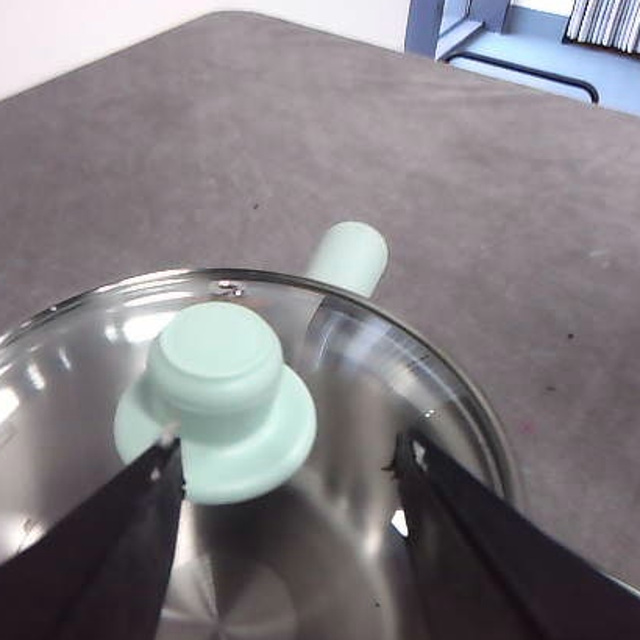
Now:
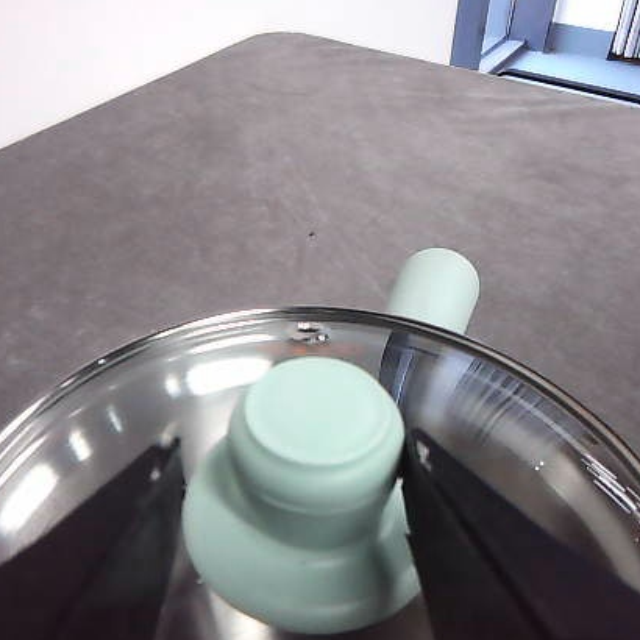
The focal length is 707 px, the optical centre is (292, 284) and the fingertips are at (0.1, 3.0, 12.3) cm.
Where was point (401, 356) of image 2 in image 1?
[305, 311]
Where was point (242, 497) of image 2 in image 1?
[161, 406]
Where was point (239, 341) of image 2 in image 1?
[169, 296]
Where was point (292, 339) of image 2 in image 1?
[214, 294]
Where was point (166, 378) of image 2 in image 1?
[106, 326]
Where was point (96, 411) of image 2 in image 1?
[49, 350]
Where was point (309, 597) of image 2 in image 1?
[214, 476]
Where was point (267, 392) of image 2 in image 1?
[177, 326]
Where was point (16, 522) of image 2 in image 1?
out of view
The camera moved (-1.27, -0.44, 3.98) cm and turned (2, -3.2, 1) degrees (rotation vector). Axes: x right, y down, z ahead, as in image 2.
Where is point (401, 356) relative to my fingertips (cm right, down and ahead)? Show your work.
Same point in image 1: (305, 311)
Lens distortion: small
Corrected for the turn = (305, 311) rotated by (-2, 3.2, -1) degrees = (345, 335)
Parallax in x = 345 - 401 = -56 px
Pixels from centre = 345 - 292 = 53 px
Depth = (focal length * move right - pixels from centre * move ahead) / parallax = (707 * (-1.27) - 53 * 3.98) / (-56) = (-897.89 - 210.94) / (-56) = -1108.83 / (-56) = 19.8 cm
Right of the camera = (x - centre x) * depth / focal length = (401 - 292) * 19.8 / 707 = 3.1 cm
Down from the camera = (y - centre y) * depth / focal length = (356 - 284) * 19.8 / 707 = 2.0 cm
From the fingertips = (right, down, depth) - fingertips = (3.1, 2.0, 19.8) - (0.1, 3.0, 12.3) = (3.0, -1.0, 7.5) cm
Between the fingers? no
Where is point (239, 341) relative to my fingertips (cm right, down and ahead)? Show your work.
Same point in image 1: (169, 296)
Lens distortion: small
Corrected for the turn = (169, 296) rotated by (-2, 3.2, -1) degrees = (210, 322)
Parallax in x = 210 - 239 = -29 px
Pixels from centre = 210 - 292 = -82 px
Depth = (focal length * move right - pixels from centre * move ahead) / parallax = (707 * (-1.27) - (-82) * 3.98) / (-29) = (-897.89 - (-326.36)) / (-29) = -571.53 / (-29) = 19.7 cm
Right of the camera = (x - centre x) * depth / focal length = (239 - 292) * 19.7 / 707 = -1.5 cm
Down from the camera = (y - centre y) * depth / focal length = (341 - 284) * 19.7 / 707 = 1.6 cm
From the fingertips = (right, down, depth) - fingertips = (-1.5, 1.6, 19.7) - (0.1, 3.0, 12.3) = (-1.6, -1.4, 7.4) cm
Between the fingers? no
